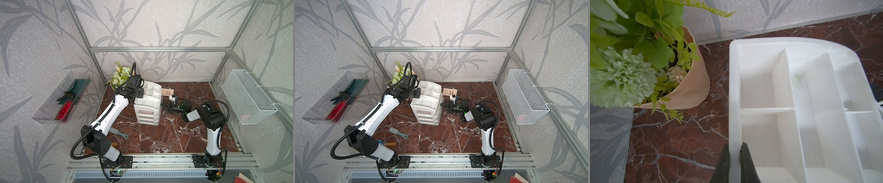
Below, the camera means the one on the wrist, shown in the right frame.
The plant pot at x=691, y=88 is positioned to the gripper's left.
Ignoring sideways offset, the plant pot at x=691, y=88 is ahead of the fingertips along the gripper's axis by 6 inches.
